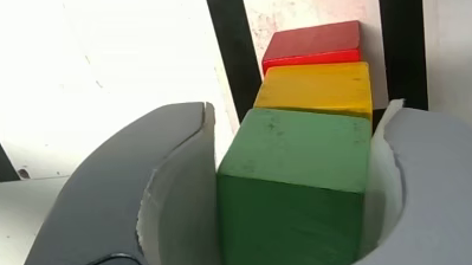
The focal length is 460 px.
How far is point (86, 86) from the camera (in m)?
0.273
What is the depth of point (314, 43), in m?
0.203
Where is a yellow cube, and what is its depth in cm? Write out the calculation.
Location: (321, 88)
Opposite edges: (264, 79), (370, 91)
Apparent size = √((370 − 264)² + (91 − 79)²) = 107 px
Actual size ≈ 4.2 cm
Depth = focal length × actual size / apparent size = 460 × 4.2 / 107 = 18.1 cm
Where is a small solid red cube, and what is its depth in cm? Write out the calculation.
Location: (330, 43)
Opposite edges: (266, 53), (359, 40)
Apparent size = √((359 − 266)² + (53 − 40)²) = 94 px
Actual size ≈ 4.0 cm
Depth = focal length × actual size / apparent size = 460 × 4.0 / 94 = 19.6 cm
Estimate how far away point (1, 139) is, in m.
0.313
